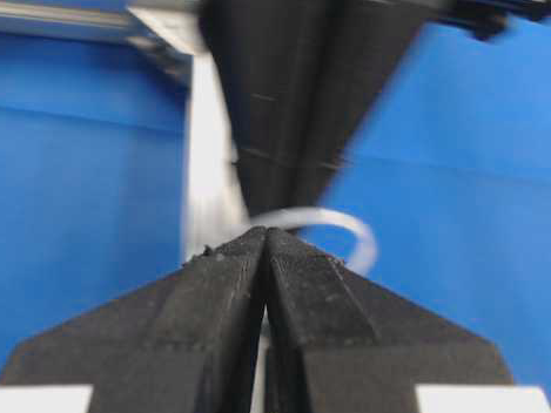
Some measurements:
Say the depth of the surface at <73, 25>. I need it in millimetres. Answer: The depth is 328 mm.
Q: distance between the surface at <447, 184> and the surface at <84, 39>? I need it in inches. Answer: roughly 6.9 in
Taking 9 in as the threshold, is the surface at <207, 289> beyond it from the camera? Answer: no
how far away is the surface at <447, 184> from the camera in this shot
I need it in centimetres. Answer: Roughly 32.8 cm.
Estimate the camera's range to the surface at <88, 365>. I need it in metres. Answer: About 0.071 m from the camera.
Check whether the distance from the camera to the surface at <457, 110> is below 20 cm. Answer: no
